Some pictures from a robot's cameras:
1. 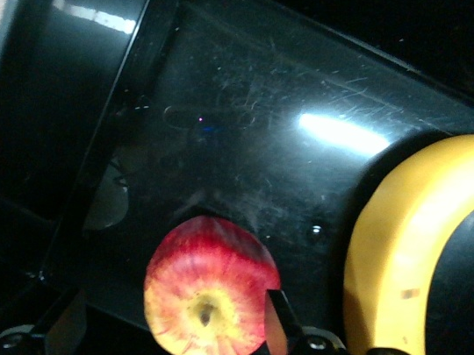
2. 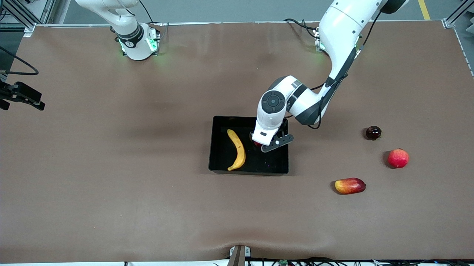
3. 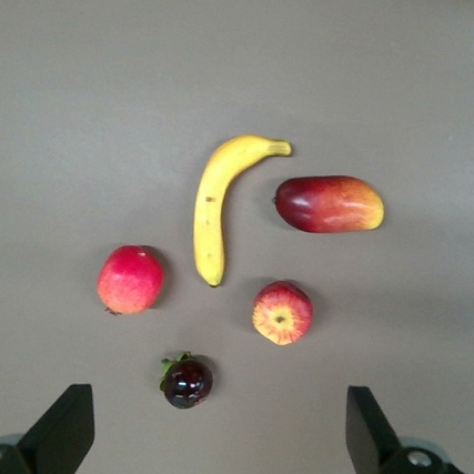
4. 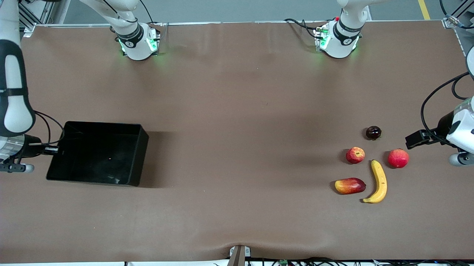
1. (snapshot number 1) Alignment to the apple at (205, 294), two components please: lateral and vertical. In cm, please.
1.5cm to the right; 1.4cm up
